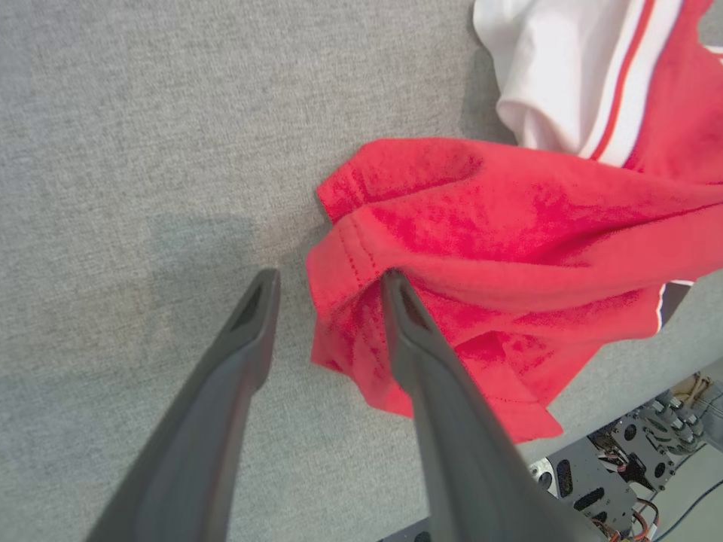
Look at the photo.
1. What's the z-distance of pixel (60, 255) from the camera? Reply in plain English.
Roughly 128 mm.
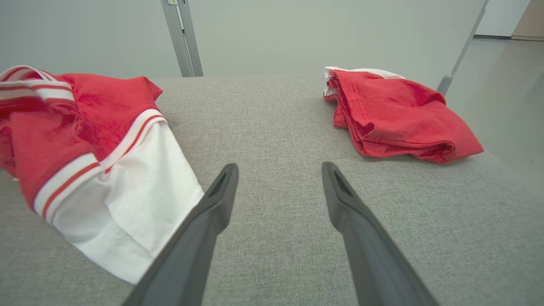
2. What's the z-distance of pixel (87, 56) from the camera? Reply in plain English.
Roughly 665 mm.
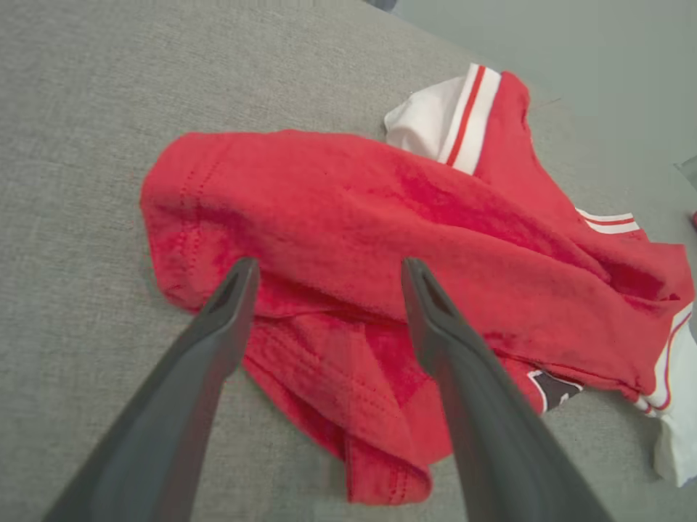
3. What's the z-distance of pixel (353, 452) from the camera? Reply in plain English.
Roughly 135 mm.
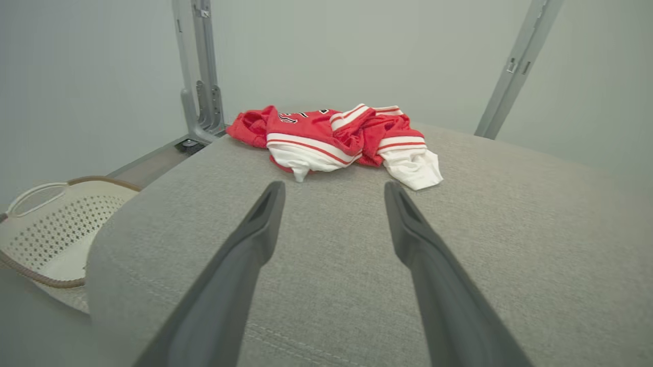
4. What's the z-distance of pixel (599, 144) from the camera? Reply in plain English.
Roughly 711 mm.
